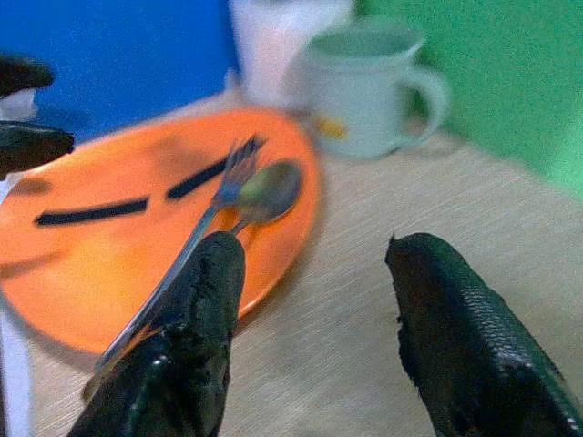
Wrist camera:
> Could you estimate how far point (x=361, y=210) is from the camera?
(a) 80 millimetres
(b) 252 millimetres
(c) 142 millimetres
b
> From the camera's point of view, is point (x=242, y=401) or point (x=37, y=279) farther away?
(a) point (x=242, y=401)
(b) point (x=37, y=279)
b
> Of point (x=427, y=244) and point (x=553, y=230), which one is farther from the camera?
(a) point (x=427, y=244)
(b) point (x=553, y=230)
b
